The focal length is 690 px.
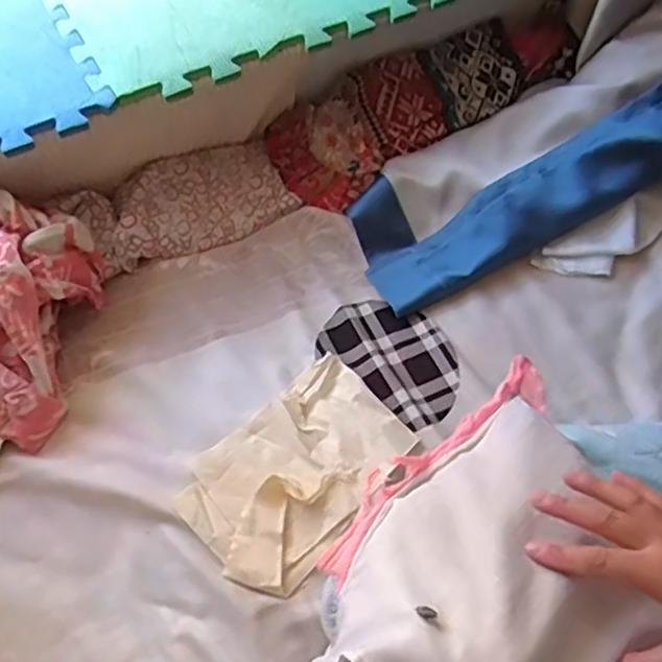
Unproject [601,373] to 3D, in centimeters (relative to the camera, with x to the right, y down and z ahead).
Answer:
(33.6, 5.2, 85.7)

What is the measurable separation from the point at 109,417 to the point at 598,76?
900 millimetres

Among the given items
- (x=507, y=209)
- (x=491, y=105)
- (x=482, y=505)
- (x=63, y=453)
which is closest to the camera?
(x=482, y=505)

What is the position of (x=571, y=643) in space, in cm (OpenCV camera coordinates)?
(14.1, 18.3, 40.5)

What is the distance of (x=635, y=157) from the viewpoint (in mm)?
976

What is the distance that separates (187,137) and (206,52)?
0.119 m

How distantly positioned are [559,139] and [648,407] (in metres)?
0.420

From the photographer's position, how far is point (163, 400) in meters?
0.829

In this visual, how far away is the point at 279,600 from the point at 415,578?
1.119ft

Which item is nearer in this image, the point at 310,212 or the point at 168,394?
the point at 168,394

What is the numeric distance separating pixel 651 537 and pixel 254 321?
0.574m

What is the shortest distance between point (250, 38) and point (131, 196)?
0.260 m

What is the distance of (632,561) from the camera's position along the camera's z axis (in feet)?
1.336

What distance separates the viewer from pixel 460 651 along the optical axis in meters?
0.349

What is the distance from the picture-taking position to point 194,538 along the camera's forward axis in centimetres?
73.7

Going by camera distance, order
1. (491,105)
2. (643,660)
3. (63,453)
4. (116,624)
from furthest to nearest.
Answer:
(491,105)
(63,453)
(116,624)
(643,660)

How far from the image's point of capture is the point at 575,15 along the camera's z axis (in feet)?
3.534

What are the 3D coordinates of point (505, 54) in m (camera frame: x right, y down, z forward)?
(0.272, -0.430, 1.077)

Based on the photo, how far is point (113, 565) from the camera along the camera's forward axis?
740 mm

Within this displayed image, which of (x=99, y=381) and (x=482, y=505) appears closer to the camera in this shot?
(x=482, y=505)

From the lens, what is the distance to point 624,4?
3.222 ft

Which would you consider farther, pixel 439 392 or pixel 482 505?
pixel 439 392

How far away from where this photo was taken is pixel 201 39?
881 mm
